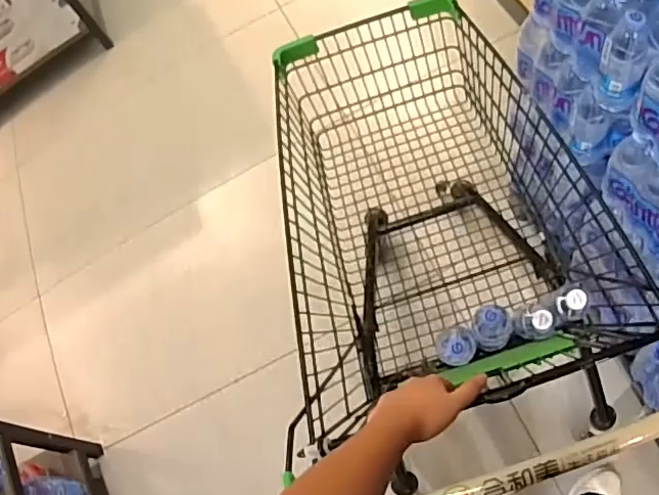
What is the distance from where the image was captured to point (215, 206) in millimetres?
2010

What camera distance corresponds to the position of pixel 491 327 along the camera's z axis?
1023 millimetres

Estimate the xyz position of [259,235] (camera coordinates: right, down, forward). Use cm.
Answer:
(-21.9, -3.8, 195.7)

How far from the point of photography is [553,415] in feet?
4.711

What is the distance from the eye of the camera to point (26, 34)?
228.2cm

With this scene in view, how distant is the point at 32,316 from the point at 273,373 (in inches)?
37.28

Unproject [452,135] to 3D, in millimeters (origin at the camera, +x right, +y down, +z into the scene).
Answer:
(258, -238, 1296)

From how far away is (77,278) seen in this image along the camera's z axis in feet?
6.829

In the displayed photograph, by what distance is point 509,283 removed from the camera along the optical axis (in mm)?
1208

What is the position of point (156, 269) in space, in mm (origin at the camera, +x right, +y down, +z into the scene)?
(-559, 71, 1979)

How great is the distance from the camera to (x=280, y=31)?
7.303 ft

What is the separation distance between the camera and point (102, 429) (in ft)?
5.793

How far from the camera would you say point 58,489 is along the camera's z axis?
1.470 metres
